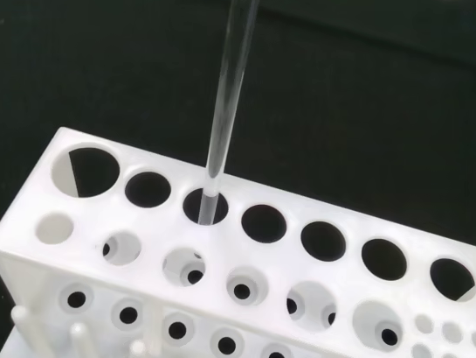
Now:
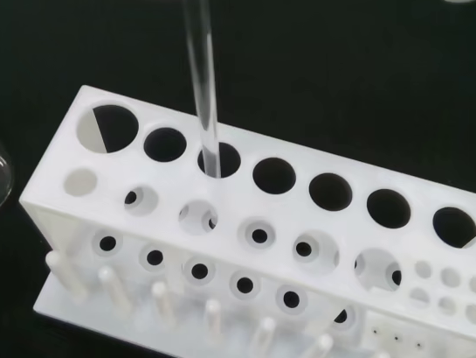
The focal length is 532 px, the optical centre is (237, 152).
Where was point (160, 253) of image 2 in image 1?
[134, 310]
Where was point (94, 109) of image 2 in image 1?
[70, 152]
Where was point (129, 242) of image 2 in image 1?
[101, 297]
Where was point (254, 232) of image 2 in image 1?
[236, 287]
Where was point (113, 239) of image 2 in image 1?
[82, 295]
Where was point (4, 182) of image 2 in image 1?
out of view
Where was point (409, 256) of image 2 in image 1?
[408, 310]
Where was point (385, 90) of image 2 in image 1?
[366, 142]
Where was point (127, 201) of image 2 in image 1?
[105, 250]
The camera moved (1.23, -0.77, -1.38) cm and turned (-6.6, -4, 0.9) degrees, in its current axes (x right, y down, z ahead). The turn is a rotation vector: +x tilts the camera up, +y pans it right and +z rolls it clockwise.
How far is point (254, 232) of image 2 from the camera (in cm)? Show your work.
Same point in image 1: (236, 287)
Lens distortion: small
Without the rotation = (236, 287) rotated by (6.6, 4, -0.9) degrees = (274, 223)
Shift in x = 274 - 254 = 20 px
Pixels from centre = 274 - 237 = 37 px
Depth = (focal length * move right - pixels from centre * move ahead) / shift = (532 * 1.23 - 37 * (-1.38)) / 20 = (654.36 - (-51.06)) / 20 = 705.42 / 20 = 35.3 cm
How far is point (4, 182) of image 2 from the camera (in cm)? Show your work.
Same point in image 1: out of view, so can't triangulate
Depth ~ 34.2 cm
